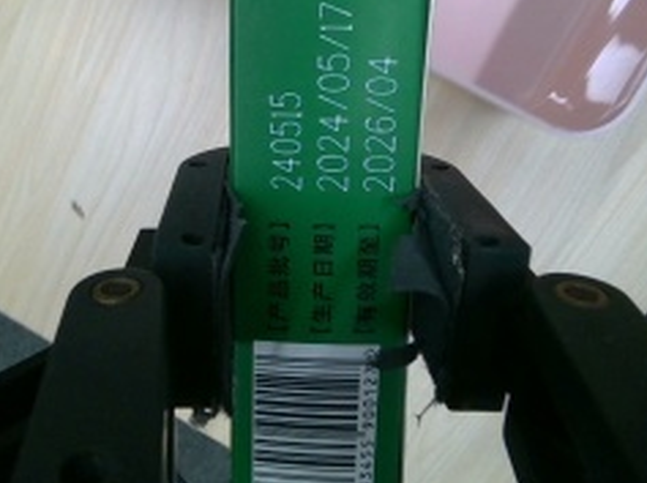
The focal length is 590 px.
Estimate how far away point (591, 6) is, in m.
0.365
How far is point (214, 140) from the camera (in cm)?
42.4
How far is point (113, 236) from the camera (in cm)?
45.2
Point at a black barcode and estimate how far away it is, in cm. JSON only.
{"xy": [315, 380], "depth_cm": 9.4}
